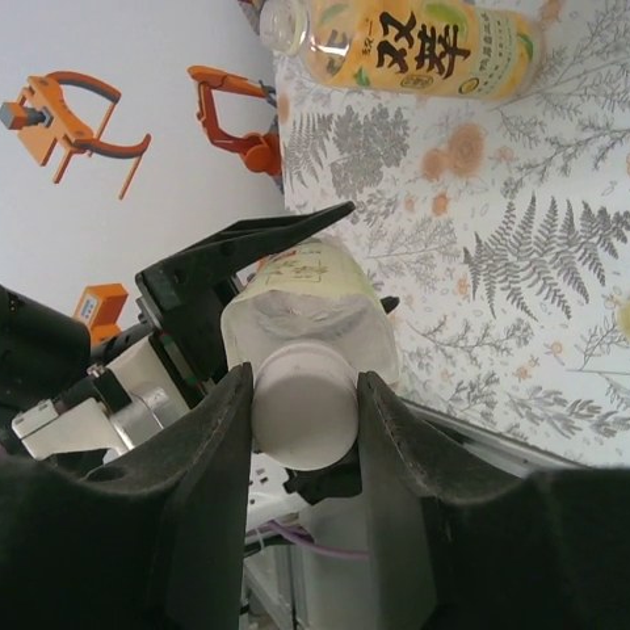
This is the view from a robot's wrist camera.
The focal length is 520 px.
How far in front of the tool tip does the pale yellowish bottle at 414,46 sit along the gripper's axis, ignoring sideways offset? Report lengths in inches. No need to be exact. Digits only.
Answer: 10
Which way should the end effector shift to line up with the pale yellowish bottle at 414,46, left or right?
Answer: right
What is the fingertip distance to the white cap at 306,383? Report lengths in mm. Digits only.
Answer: 13
